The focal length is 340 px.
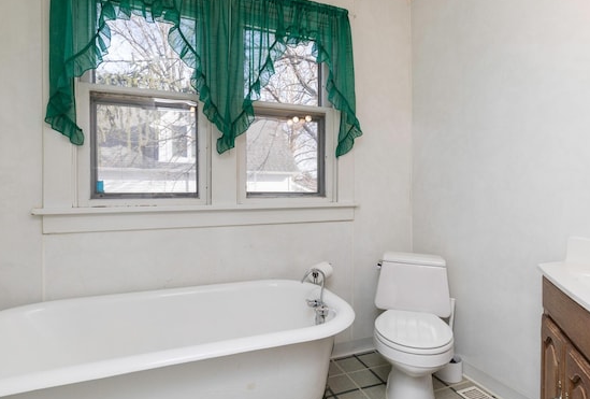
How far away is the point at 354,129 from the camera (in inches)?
90.1

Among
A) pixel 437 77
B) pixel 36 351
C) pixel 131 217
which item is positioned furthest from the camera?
pixel 437 77

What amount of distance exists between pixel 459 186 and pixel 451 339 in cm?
92

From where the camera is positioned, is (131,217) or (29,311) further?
(131,217)

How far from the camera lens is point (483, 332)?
200 cm

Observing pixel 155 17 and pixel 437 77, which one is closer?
pixel 155 17

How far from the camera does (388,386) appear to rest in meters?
1.92

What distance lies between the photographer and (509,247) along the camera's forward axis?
1.82m

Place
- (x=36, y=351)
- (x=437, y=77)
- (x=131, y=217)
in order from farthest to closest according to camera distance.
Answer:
1. (x=437, y=77)
2. (x=131, y=217)
3. (x=36, y=351)

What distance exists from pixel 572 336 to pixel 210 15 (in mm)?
2189

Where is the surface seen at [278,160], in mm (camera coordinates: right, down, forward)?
(-108, -264, 2323)

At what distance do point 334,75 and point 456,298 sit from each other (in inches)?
64.2

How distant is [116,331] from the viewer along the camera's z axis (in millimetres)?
1761

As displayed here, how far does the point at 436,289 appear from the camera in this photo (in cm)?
205

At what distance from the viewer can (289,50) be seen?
2304mm

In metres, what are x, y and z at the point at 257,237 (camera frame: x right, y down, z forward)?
(-0.24, 0.24, 2.19)

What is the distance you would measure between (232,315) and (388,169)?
1.47 m

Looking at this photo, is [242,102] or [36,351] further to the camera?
[242,102]

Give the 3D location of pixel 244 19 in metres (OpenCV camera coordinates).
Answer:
(-0.30, -1.08, 2.04)

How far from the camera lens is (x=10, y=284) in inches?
68.8

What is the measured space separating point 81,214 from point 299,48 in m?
1.67

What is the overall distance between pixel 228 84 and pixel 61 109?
85cm

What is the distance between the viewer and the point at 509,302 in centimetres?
183
